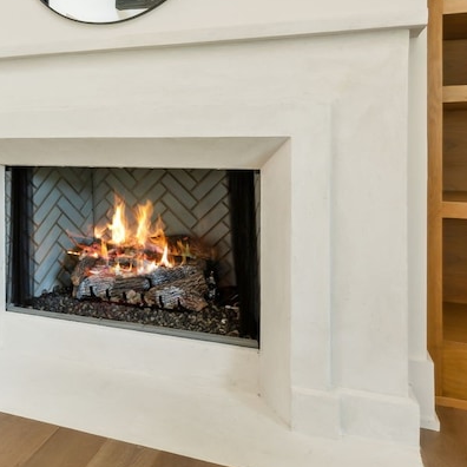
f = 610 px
[INFO] straight-line distance the gas log at (148,287) to the firebox opening at (136,247): 0.2 m.
[INFO] the gas log at (148,287) distance to camera: 2.6 m.
[INFO] depth to the firebox opening: 2.7 m.
[INFO] the fireplace mantel range from camera: 2.0 m.
[INFO] the surface at (380,322) observed depth: 1.9 m.
[INFO] the surface at (183,93) z distance from camera: 2.2 m.
[INFO] estimated depth of the surface at (303,320): 2.0 m.
